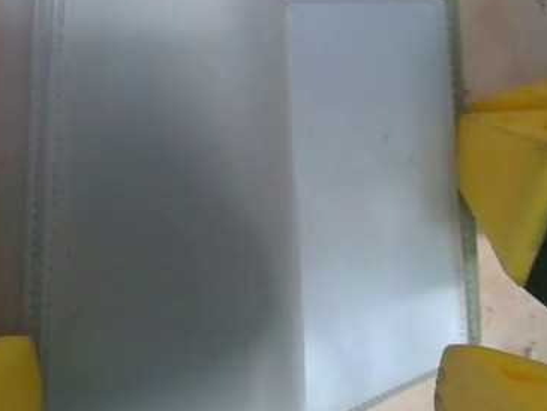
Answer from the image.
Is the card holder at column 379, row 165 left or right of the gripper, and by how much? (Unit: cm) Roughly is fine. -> Close to 3 centimeters right.
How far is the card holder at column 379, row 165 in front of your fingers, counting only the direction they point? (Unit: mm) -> Estimated 54 millimeters.
